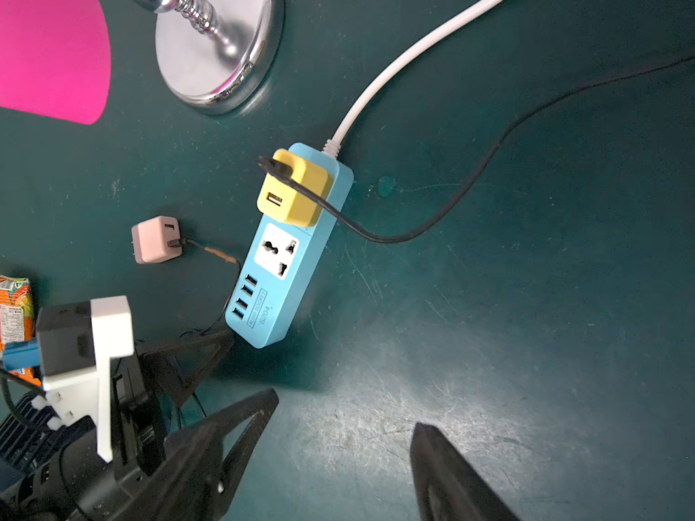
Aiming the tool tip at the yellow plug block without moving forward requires 1.7 cm to the left and 3.2 cm up.
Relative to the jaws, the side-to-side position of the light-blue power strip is 3.4 cm to the left.
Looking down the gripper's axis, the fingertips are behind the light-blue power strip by 16.1 cm.
